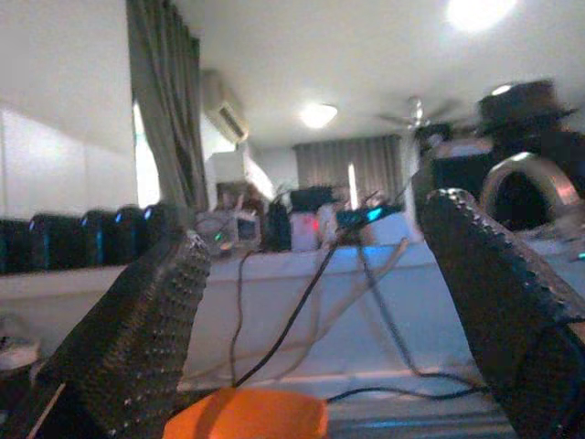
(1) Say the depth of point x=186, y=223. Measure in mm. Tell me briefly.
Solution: It's about 741 millimetres away.
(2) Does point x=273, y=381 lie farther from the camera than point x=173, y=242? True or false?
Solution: True.
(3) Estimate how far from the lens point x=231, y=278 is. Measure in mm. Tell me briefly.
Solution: Around 573 millimetres.
